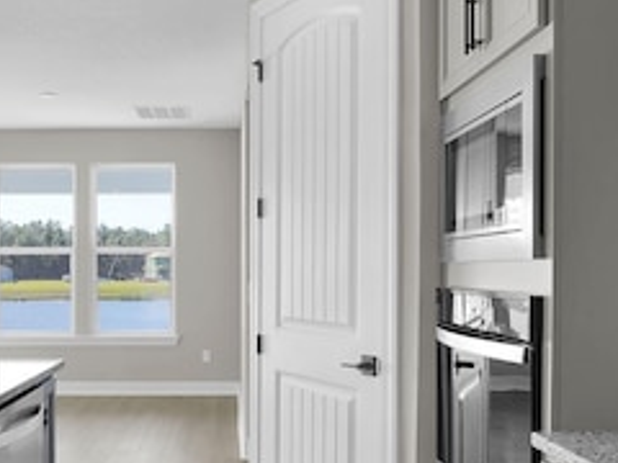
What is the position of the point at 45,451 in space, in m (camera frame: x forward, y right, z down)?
(3.02, -1.01, 0.84)

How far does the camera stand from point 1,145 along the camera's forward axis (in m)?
8.23

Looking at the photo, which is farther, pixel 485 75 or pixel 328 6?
pixel 328 6

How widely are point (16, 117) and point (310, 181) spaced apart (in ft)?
16.7

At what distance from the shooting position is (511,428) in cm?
210

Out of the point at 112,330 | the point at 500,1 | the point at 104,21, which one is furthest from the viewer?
the point at 112,330

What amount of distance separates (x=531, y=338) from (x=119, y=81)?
4.92 metres

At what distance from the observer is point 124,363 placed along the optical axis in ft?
26.7

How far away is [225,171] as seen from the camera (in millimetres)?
8317

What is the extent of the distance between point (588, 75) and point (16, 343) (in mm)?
7220

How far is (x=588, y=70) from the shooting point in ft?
6.42

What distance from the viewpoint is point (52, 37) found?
5.09 m

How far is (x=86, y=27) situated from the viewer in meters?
4.91

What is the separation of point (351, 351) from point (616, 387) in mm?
1308

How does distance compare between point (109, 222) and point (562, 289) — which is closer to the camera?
point (562, 289)

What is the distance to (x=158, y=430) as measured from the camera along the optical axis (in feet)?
20.8

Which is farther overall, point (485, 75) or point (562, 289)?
point (485, 75)

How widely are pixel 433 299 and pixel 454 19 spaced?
0.91m

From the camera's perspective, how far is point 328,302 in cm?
326

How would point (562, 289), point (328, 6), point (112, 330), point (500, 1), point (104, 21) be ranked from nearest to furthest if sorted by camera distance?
point (562, 289) → point (500, 1) → point (328, 6) → point (104, 21) → point (112, 330)

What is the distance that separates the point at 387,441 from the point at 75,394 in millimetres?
5780

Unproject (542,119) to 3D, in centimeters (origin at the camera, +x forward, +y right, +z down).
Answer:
(198, 52, -25)

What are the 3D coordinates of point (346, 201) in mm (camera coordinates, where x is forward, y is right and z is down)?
(3187, 130, -107)
